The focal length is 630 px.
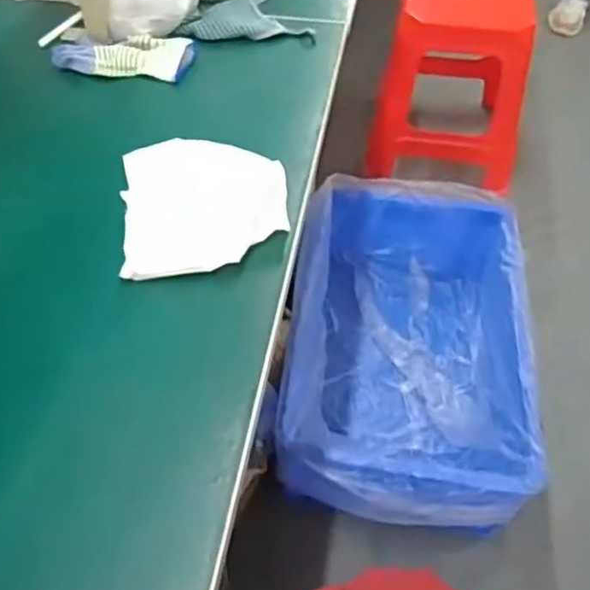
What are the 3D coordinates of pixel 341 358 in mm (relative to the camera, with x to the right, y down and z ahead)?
(97, 129, 1427)

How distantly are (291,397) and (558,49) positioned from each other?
183.6cm

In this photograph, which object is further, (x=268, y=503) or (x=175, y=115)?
(x=268, y=503)

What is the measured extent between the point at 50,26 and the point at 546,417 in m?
1.29

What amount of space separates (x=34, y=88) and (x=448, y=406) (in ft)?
3.26

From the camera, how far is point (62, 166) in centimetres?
75.4

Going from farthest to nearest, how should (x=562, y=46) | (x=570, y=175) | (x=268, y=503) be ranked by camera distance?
(x=562, y=46)
(x=570, y=175)
(x=268, y=503)

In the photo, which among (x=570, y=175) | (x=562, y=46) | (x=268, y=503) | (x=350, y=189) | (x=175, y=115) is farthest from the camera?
(x=562, y=46)

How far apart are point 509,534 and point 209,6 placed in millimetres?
1088

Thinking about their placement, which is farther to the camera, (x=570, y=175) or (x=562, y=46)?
(x=562, y=46)

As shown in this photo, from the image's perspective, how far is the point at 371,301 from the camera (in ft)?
5.03

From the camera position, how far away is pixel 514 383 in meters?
1.18

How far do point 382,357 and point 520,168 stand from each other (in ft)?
2.29

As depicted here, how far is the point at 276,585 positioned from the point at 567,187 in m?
1.21

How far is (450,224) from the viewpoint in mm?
1421

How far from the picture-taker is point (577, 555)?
1.38 meters

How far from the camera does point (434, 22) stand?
143.8 centimetres

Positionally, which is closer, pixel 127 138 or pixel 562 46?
pixel 127 138

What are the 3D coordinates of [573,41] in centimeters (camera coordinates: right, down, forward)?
(99.5, -92.0, 223.6)

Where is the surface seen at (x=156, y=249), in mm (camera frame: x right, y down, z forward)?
(-135, -46, 602)

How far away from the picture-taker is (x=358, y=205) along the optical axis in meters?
1.40

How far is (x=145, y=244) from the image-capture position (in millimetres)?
604

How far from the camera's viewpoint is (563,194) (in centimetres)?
169.8
